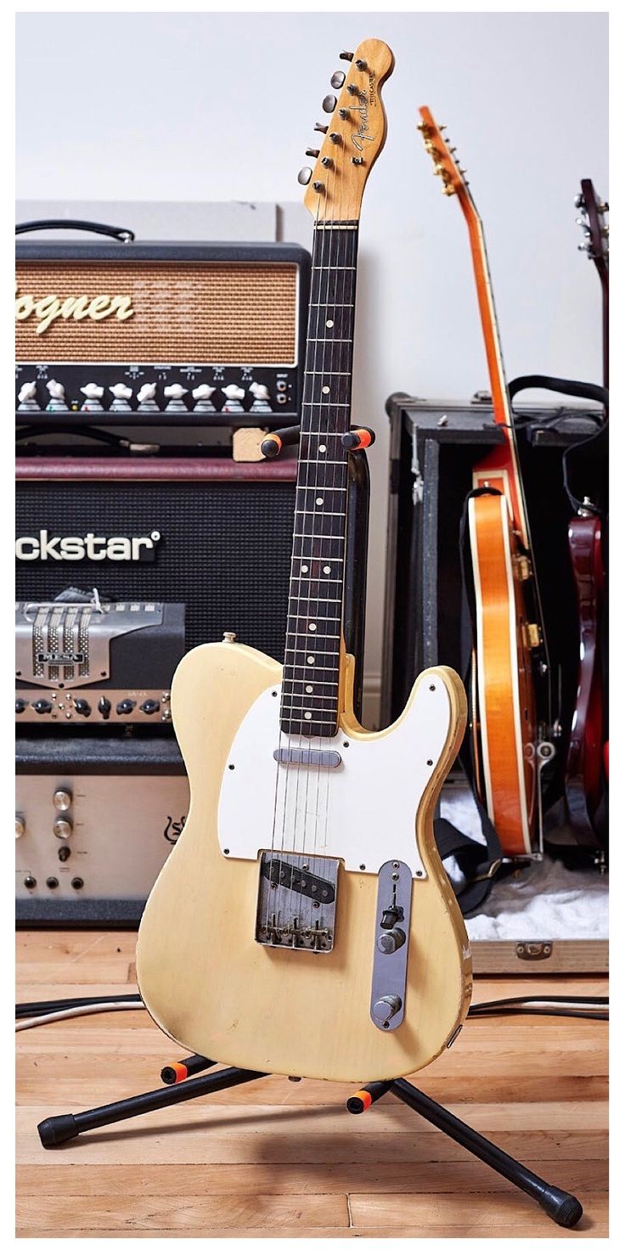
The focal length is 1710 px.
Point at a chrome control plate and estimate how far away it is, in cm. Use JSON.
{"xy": [391, 945], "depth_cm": 154.4}
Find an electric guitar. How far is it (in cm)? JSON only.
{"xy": [295, 767], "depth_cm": 160.2}
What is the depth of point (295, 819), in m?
1.600
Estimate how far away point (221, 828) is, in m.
1.616
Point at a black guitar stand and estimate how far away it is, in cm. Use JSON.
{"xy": [375, 1089], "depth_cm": 160.5}
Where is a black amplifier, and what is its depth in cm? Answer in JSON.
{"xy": [179, 540], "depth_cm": 225.1}
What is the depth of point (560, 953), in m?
2.060
